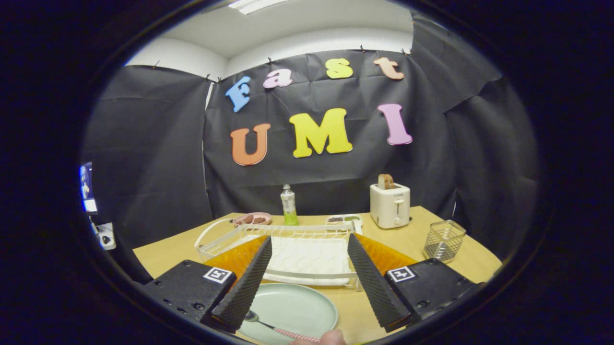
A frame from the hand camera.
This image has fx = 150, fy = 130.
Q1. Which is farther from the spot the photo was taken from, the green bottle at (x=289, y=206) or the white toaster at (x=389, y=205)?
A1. The green bottle

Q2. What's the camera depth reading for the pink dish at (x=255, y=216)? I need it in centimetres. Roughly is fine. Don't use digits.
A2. Seventy-eight centimetres

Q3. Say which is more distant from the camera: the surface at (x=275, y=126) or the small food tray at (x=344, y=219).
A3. The surface at (x=275, y=126)

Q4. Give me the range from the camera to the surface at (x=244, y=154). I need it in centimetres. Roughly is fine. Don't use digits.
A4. Ninety-eight centimetres

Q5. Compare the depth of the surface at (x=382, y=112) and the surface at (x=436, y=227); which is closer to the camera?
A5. The surface at (x=436, y=227)

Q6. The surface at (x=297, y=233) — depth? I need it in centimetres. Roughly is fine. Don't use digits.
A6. Fifty-five centimetres

